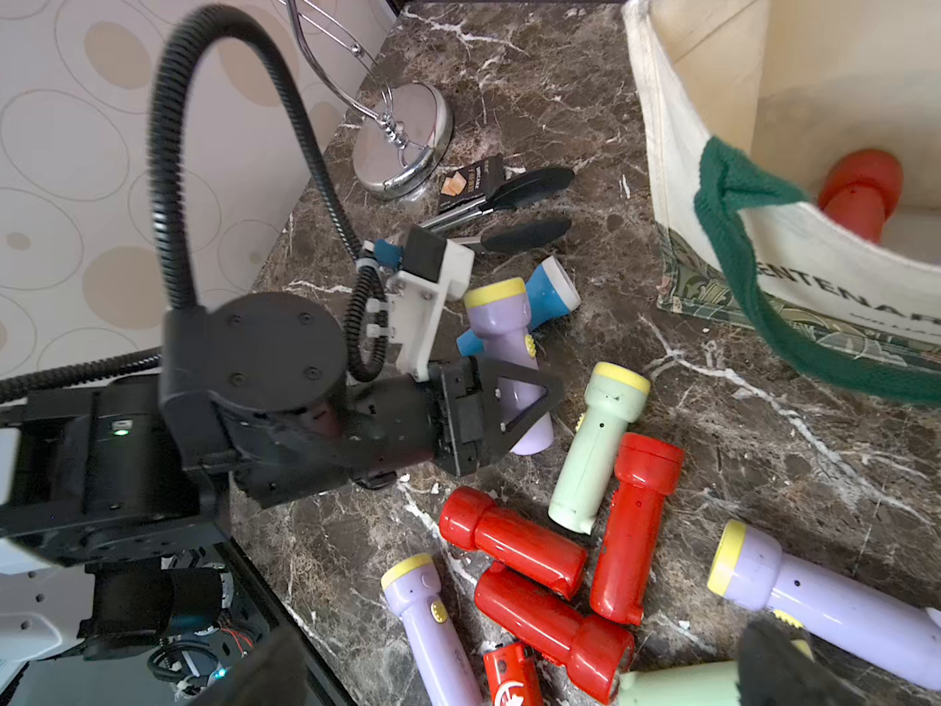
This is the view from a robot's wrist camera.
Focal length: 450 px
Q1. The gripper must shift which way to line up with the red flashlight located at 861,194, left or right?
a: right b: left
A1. a

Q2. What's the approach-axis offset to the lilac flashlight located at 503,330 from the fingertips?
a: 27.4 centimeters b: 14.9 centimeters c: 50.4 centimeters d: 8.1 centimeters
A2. a

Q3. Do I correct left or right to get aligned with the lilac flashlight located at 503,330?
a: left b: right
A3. a

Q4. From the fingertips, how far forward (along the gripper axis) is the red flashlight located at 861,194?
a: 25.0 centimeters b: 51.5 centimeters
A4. a

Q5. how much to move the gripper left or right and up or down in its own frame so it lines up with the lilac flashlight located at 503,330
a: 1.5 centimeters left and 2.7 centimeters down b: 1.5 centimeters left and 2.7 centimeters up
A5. a

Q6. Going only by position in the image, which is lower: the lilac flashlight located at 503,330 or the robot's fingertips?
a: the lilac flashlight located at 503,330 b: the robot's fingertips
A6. b

